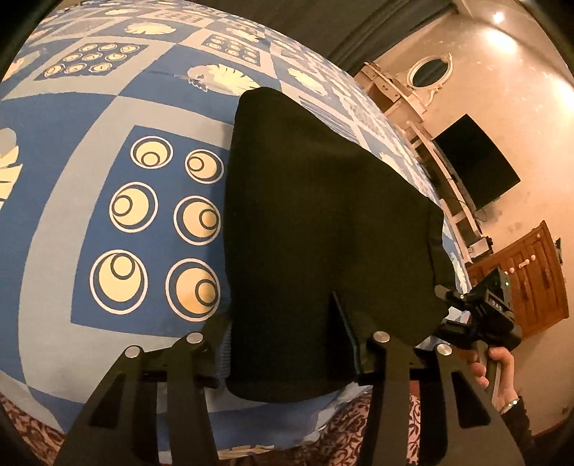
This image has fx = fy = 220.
what depth is pixel <246, 270> at
Use centimetres. Just the number. -> 11.1
please estimate depth for pixel <225, 342>
Use centimetres. Just the number. -> 8.0
From the camera's point of view, is pixel <288, 294> or pixel <413, 363> farther away? -> pixel <288, 294>
pixel <266, 288> or pixel <127, 349> nearer to camera -> pixel <127, 349>
Judging from the image, how far is pixel <266, 288> from pixel <225, 342> in centimetres? Just the number. -> 3.6
how far pixel <288, 294> from pixel <277, 276>
Use centimetres. Just the number. -> 1.1
what depth is pixel <277, 276> at
Use centimetres. Just the number. -> 11.2
